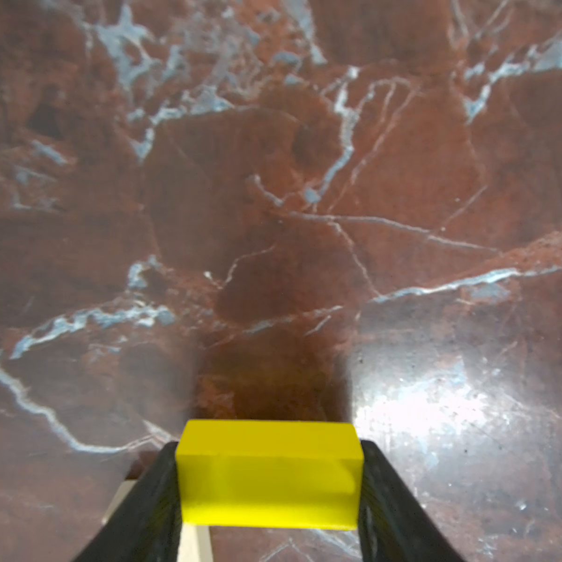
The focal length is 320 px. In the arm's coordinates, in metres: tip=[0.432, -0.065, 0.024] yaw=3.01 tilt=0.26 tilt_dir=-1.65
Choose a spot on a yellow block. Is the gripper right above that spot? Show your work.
Yellow block: at (268, 481)
Where the gripper would land: (271, 458)
Offset right in the image ~ -0.001 m
Offset up in the image ~ 0.002 m
Image right, in the arm's axes = (cos(yaw), sin(yaw)) = (cos(3.01), sin(3.01)) = (-0.991, 0.131)
Image up, in the arm's axes = (-sin(yaw), cos(yaw)) = (-0.131, -0.991)
Move = offset right * image right + offset up * image up = -0.001 * (-0.991, 0.131) + 0.002 * (-0.131, -0.991) = (0.001, -0.002) m
New position = tip + move = (0.432, -0.065) + (0.001, -0.002) = (0.433, -0.067) m
Distance to move = sqrt(0.001**2 + (-0.002)**2) = 0.002 m
Lined up (within 0.02 m)? 0.002 < 0.02, so yes
